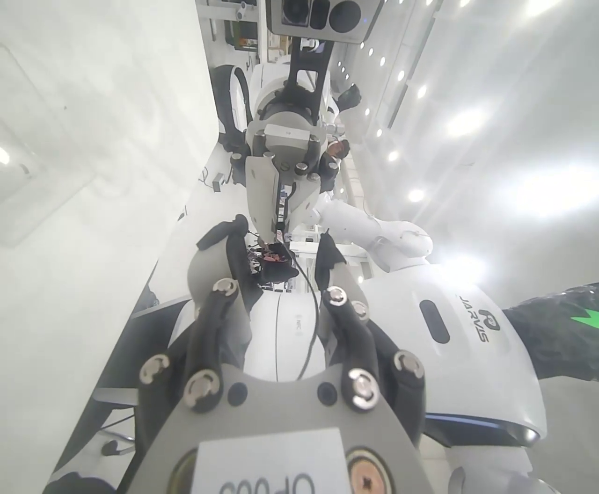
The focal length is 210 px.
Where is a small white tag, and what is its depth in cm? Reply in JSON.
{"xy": [306, 462], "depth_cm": 4.5}
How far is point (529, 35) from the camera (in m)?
2.725
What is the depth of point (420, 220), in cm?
454.6
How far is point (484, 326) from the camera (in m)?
0.320
